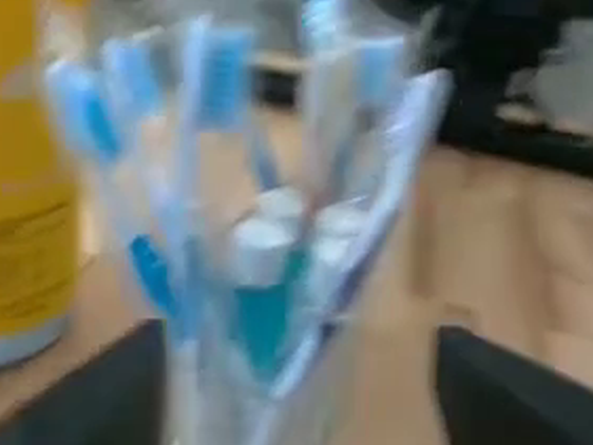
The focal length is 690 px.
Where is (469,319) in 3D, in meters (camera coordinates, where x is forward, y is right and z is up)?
(0.417, 0.102, -0.058)

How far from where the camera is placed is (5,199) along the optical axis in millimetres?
281

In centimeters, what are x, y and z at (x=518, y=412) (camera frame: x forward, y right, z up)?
(8.2, 2.6, -2.2)

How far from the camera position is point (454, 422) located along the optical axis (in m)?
0.100

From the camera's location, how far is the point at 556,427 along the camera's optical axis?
74 millimetres

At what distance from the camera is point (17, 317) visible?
0.310 m

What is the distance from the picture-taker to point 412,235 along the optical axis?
0.504 meters

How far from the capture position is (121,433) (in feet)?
0.257

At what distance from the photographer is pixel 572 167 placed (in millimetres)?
638

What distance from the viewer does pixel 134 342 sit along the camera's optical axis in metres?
0.095

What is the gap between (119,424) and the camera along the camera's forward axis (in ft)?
0.253
